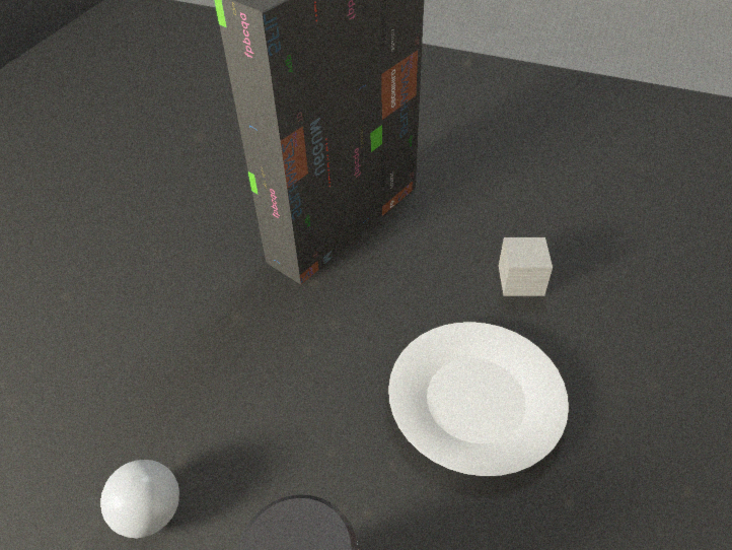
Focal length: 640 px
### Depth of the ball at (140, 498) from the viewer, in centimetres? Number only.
46.6

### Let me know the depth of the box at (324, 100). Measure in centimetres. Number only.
56.2

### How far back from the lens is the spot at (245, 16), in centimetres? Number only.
47.3

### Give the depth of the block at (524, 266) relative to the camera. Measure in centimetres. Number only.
62.9

